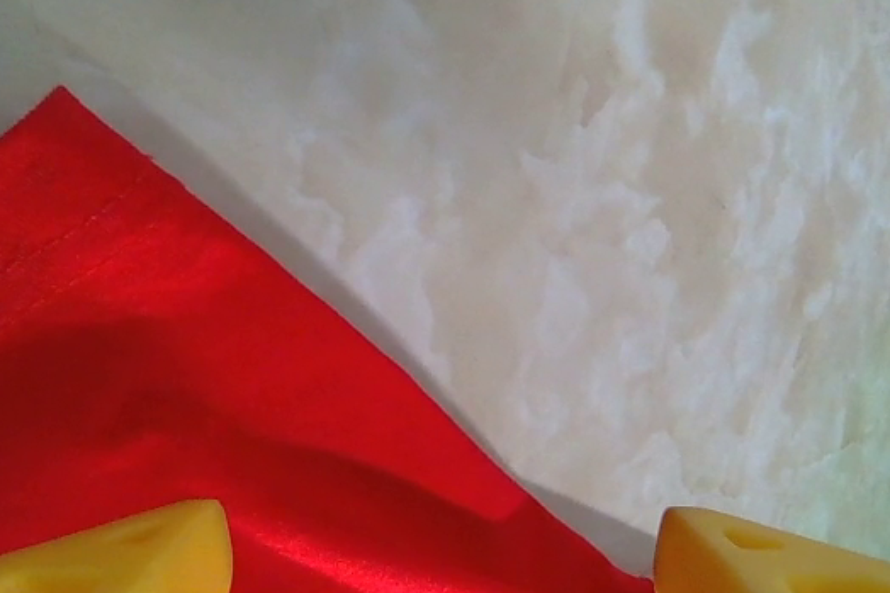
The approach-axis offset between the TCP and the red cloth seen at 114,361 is 2.1 centimetres.
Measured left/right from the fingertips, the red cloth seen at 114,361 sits 5.2 centimetres left.
